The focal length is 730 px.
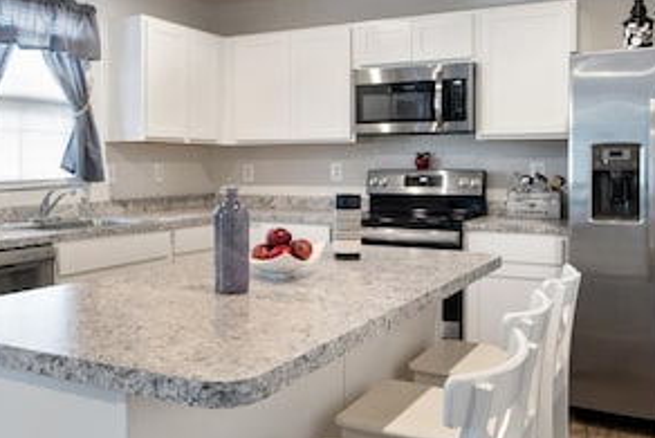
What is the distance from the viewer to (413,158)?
4976 mm

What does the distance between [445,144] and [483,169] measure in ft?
0.95

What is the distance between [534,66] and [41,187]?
291cm

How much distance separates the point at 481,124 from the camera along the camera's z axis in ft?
14.6

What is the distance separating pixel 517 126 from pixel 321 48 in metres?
1.37

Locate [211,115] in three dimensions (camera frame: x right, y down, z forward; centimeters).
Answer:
(-82, -73, 503)

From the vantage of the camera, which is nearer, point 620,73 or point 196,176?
point 620,73

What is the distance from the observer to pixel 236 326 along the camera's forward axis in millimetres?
1443

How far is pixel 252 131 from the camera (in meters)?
5.08

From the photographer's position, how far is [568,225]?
154 inches

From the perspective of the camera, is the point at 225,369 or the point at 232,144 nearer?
the point at 225,369

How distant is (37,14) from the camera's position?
3827 millimetres

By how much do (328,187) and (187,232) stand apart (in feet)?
4.46

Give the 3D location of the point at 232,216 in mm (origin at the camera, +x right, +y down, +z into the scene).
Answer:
(-233, -7, 1731)

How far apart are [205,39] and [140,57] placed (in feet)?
2.14

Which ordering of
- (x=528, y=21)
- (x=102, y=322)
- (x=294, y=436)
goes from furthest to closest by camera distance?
(x=528, y=21) > (x=294, y=436) > (x=102, y=322)

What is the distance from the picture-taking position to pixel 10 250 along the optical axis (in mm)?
3001

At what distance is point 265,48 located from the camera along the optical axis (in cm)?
500

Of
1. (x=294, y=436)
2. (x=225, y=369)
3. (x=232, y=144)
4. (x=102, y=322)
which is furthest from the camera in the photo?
(x=232, y=144)

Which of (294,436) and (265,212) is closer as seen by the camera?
(294,436)

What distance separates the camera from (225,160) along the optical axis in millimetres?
5596

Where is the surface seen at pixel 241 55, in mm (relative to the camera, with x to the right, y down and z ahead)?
(-624, -1172, 5077)

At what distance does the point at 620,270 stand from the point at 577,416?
80 cm
